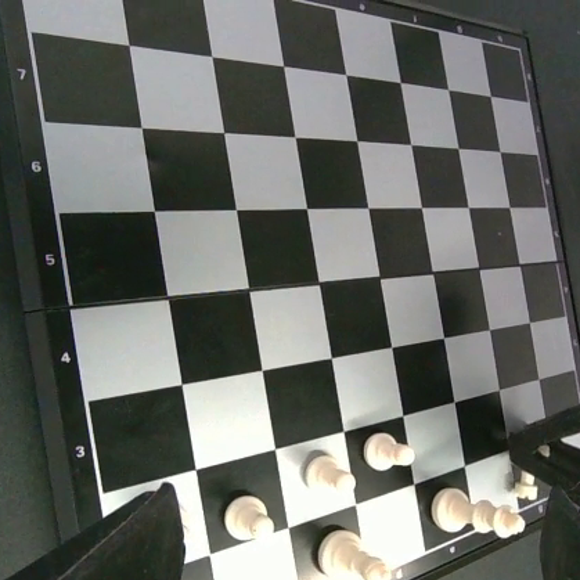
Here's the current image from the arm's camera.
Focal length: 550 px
With respect to the gripper tips, the lateral displacement of the board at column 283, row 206 is 3.5 centimetres to the left.
Relative to the end effector, the cream-white pawn at column 451, row 508 falls on the right.
Pointing the TCP at the board means moving it in the image up.
